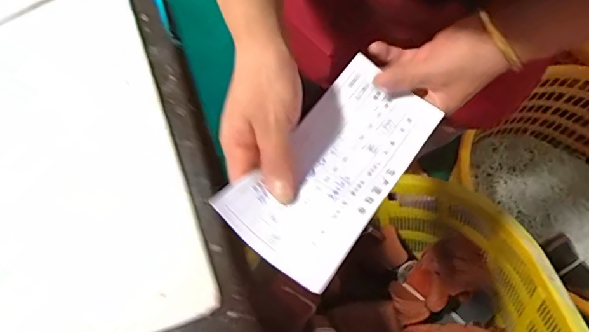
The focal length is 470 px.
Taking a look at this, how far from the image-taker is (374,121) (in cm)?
41.0

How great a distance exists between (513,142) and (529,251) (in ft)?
1.892

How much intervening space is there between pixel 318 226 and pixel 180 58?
0.233m

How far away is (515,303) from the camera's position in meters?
0.735

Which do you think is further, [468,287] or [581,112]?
[581,112]

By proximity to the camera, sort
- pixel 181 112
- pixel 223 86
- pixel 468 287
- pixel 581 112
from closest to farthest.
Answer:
pixel 181 112 < pixel 468 287 < pixel 581 112 < pixel 223 86

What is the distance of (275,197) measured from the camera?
0.350 m

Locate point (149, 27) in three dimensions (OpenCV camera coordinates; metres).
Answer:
(-0.143, -0.136, 0.461)

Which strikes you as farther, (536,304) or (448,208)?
(448,208)

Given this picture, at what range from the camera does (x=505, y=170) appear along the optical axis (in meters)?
1.174

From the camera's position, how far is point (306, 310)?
0.775 meters

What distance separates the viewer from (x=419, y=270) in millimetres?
808

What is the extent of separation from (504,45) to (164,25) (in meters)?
0.313

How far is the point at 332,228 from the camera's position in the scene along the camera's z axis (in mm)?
337

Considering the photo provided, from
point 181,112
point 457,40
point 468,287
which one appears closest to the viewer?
point 457,40

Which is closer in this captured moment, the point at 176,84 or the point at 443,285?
the point at 176,84

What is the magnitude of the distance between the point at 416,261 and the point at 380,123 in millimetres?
530

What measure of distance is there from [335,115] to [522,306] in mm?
519

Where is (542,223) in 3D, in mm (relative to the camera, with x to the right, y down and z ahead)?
(602, 139, 1131)

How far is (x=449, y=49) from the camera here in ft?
1.300

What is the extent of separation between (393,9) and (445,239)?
43.4cm

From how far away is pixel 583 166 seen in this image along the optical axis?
1167 millimetres

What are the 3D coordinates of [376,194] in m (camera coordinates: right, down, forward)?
(0.064, 0.022, 0.362)
